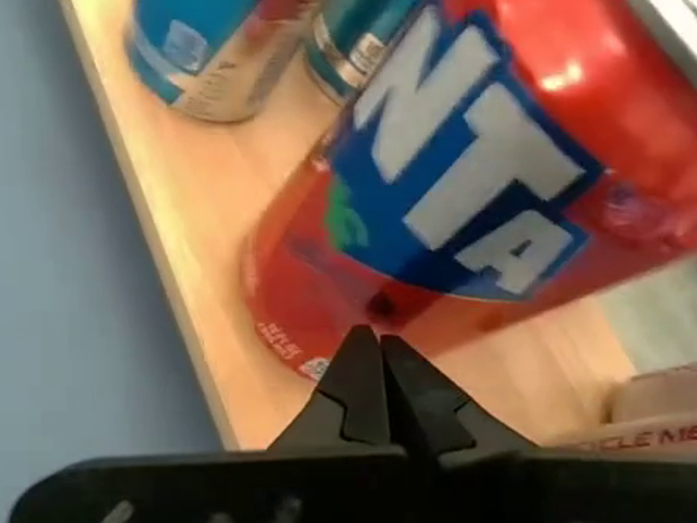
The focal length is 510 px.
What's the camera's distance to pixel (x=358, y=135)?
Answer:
106 mm
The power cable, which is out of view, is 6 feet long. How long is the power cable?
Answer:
6 feet
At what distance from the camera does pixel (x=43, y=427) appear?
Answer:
151 mm
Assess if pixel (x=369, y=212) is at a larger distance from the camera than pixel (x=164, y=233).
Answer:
no
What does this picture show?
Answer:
A black gripper is pointed at a red drink can on a light wooden surface, with other cans and a box partly in view.
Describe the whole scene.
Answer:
A large red can with a blue and white logo lies tilted across the view on a light wooden surface, just beyond the closed tips of a black gripper. Parts of two blue or teal cans are at the top, and a pale item with red lettering is at the lower right. A plain blue-grey area fills the left side.
